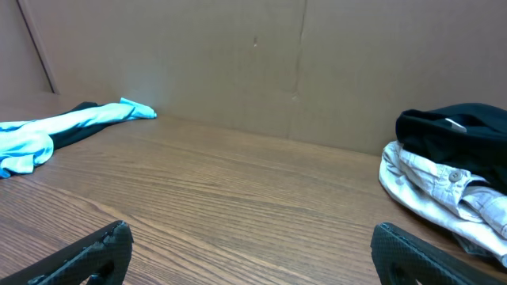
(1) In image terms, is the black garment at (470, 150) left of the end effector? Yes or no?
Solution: no
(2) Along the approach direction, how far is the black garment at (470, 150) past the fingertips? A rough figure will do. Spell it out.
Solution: two hundred twenty-nine millimetres
